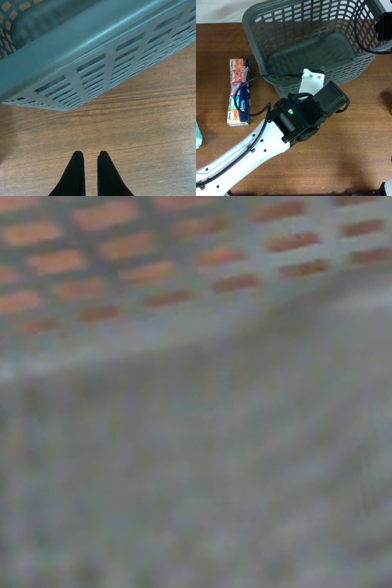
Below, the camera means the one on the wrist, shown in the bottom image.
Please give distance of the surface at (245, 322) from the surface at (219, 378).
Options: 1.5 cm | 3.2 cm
3.2 cm
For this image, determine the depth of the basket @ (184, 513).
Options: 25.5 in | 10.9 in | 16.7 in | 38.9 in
16.7 in
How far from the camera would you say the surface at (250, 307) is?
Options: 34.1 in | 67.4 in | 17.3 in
17.3 in
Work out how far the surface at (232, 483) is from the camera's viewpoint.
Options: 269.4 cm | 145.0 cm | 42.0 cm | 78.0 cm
42.0 cm
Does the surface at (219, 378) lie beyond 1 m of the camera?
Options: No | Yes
No
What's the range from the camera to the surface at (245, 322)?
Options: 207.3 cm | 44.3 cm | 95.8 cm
44.3 cm
